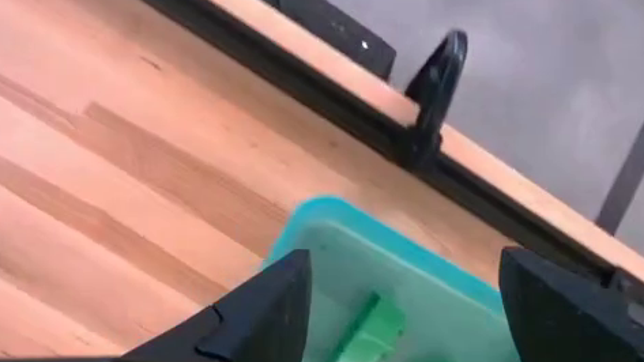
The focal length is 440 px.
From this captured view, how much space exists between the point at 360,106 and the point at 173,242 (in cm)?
14.5

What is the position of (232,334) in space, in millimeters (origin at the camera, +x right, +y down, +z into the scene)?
(-13, 23, 66)

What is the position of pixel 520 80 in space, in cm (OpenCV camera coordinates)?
(58.1, -29.2, 123.7)

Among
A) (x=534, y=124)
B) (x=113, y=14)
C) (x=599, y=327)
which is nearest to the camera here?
(x=599, y=327)

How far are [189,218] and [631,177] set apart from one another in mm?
1373

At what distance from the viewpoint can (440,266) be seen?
28.3 centimetres

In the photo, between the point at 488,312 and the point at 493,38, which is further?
the point at 493,38

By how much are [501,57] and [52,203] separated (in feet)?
4.059

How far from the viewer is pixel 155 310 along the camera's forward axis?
0.278m

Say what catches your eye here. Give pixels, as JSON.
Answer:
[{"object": "green bin", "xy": [320, 222]}]

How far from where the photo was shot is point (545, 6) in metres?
1.276

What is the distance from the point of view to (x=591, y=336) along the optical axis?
0.211ft

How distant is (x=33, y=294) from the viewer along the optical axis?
10.86 inches

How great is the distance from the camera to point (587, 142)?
1.226 m

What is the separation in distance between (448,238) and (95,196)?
0.226 m

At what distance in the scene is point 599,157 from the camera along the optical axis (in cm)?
122.3

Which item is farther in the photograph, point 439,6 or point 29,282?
point 439,6

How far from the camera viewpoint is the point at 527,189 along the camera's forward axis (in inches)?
11.33
